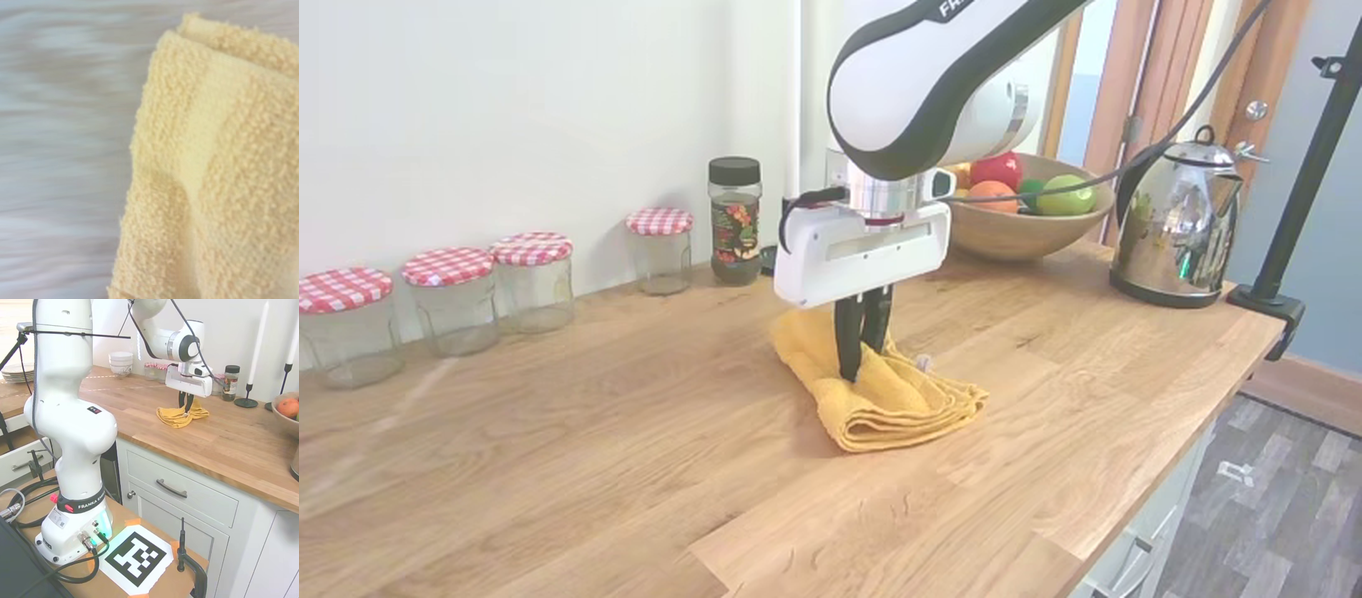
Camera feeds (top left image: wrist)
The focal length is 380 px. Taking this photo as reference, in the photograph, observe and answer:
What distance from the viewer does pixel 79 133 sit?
0.544 feet

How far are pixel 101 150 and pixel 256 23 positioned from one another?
85 mm

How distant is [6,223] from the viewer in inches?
6.56

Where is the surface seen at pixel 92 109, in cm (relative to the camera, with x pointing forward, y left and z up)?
(16.6, 2.5, 1.7)

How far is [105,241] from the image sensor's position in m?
0.164

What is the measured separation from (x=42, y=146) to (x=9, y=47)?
0.045 m

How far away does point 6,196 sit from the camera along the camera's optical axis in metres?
0.167

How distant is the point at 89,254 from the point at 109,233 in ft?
0.040

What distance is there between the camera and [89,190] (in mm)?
165

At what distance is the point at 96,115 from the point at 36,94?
1.08 inches

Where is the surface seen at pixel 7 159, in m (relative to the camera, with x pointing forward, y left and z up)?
(0.167, 0.061, -0.004)

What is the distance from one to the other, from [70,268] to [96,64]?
0.289ft

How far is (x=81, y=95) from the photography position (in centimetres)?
16.6

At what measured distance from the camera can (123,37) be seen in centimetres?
16.6

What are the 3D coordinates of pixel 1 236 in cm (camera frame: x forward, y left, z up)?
(16.7, 6.3, -3.7)

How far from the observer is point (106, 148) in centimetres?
16.5

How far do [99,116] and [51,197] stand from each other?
0.041 m

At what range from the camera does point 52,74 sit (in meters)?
0.167
